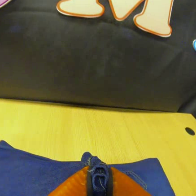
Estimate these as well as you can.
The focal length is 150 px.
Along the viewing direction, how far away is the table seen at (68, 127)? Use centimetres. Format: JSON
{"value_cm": 40.5}
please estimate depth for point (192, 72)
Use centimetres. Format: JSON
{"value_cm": 42.5}
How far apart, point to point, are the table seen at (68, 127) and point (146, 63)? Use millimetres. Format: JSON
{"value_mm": 312}
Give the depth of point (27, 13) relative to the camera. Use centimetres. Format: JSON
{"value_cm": 25.6}
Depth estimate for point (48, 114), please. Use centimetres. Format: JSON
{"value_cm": 43.3}
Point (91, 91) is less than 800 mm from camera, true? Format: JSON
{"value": true}
